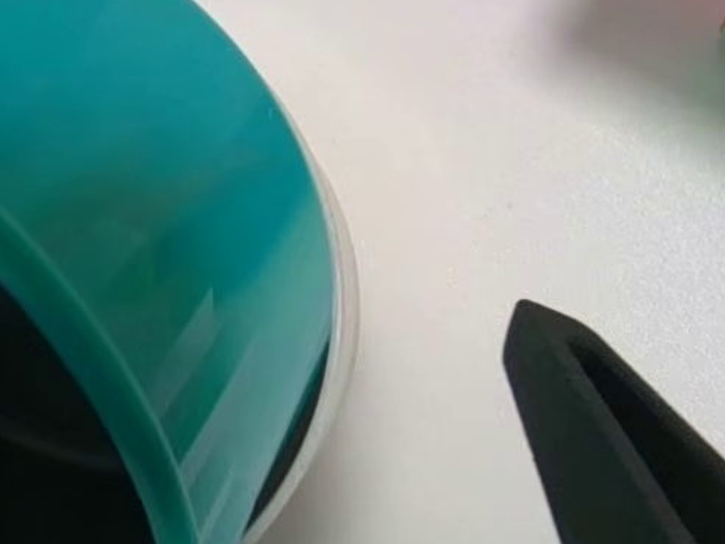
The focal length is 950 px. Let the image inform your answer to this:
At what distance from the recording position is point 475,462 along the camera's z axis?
22.5 centimetres

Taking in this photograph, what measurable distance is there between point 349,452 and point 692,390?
75 millimetres

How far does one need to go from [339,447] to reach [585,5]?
11.3 cm

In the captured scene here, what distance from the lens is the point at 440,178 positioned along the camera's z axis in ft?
0.758

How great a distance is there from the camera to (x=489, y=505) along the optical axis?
0.224 m

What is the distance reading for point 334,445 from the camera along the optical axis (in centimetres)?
22.9

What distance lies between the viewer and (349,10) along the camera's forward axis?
0.237 metres

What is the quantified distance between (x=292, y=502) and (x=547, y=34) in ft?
0.402

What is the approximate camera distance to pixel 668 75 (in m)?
0.225

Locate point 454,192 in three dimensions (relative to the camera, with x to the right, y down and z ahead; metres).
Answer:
(0.020, -0.018, 0.230)

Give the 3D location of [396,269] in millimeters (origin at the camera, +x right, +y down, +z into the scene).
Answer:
(7, 0, 231)

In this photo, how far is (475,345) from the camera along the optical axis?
8.95 inches

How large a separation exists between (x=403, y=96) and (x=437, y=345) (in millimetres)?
59

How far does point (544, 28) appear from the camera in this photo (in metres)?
0.230
